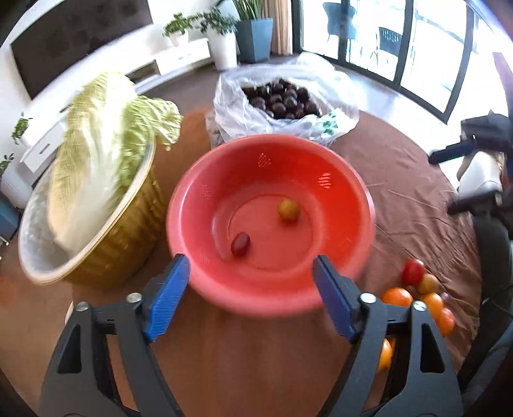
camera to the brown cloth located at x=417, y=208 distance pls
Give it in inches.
about 8.5 in
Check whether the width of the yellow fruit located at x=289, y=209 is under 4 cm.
yep
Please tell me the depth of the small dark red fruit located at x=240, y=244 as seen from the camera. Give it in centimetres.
about 20.1 cm
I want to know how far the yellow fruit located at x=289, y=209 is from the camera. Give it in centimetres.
about 21.6 cm
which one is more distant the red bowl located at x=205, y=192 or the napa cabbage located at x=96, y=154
the red bowl
